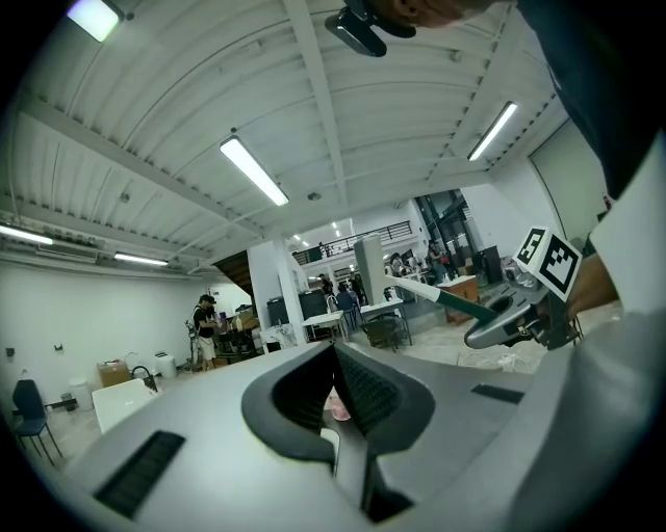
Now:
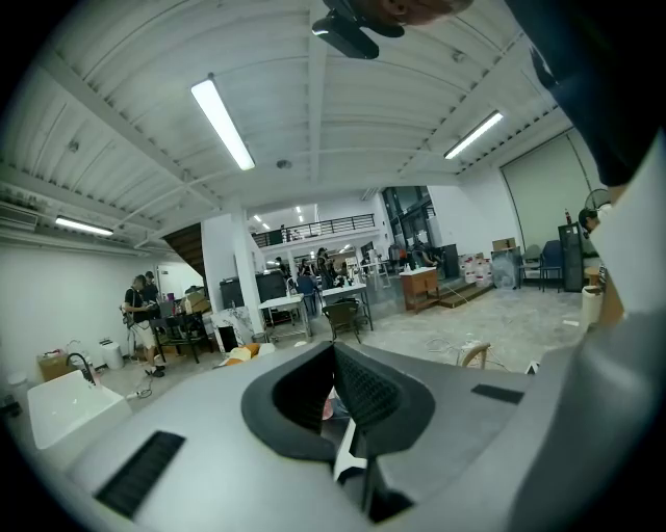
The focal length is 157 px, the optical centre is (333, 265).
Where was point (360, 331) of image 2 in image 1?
[399, 346]
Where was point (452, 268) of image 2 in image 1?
[494, 273]
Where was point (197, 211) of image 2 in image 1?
[242, 240]
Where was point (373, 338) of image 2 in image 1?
[410, 352]
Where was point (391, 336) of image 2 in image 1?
[429, 350]
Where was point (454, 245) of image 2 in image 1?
[495, 247]
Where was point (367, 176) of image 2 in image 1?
[395, 190]
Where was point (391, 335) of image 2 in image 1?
[430, 349]
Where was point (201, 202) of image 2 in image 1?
[245, 233]
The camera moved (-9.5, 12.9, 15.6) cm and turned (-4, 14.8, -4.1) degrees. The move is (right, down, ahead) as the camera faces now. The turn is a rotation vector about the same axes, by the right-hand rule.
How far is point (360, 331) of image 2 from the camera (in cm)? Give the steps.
Same point in image 1: (399, 346)
Lens distortion: too large to triangulate
Depth by eye: about 266.0 cm
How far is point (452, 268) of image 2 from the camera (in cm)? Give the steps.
Same point in image 1: (494, 273)
Lens distortion: too large to triangulate
Depth by eye: about 381.5 cm
